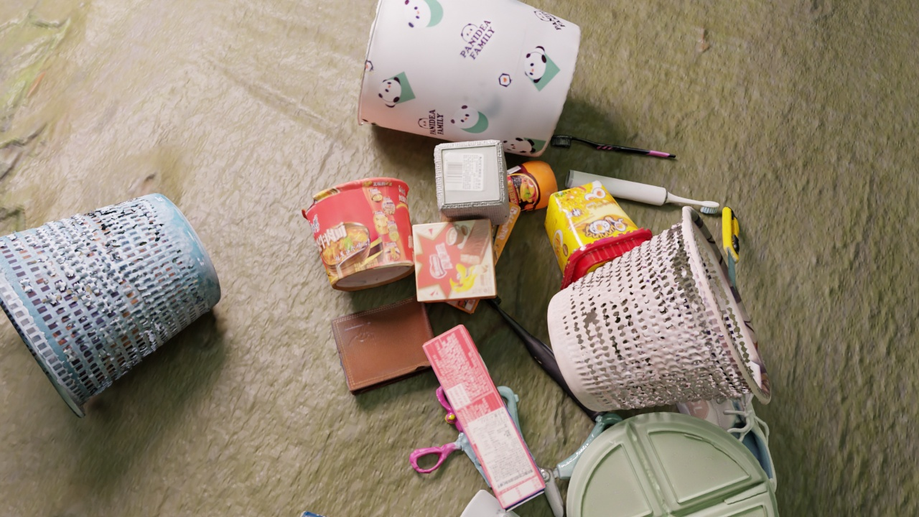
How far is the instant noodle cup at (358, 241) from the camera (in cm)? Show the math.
Edge pixels: (358, 180), (358, 289)
Actual size ≈ 13.8 cm
Apparent size = 289 − 180 = 109 px
Focal length ≈ 660 px
Distance from the camera = focal length × actual size / apparent size = 660 × 13.8 / 109 = 83.6 cm
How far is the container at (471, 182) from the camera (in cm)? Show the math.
Edge pixels: (493, 139), (493, 225)
Actual size ≈ 10.3 cm
Apparent size = 225 − 139 = 86 px
Distance from the camera = focal length × actual size / apparent size = 660 × 10.3 / 86 = 79.0 cm
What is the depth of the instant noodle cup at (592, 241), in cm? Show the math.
Edge pixels: (560, 287), (652, 234)
Actual size ≈ 13.9 cm
Apparent size = √((652 − 560)² + (287 − 234)²) = 106 px
Distance from the camera = focal length × actual size / apparent size = 660 × 13.9 / 106 = 86.5 cm
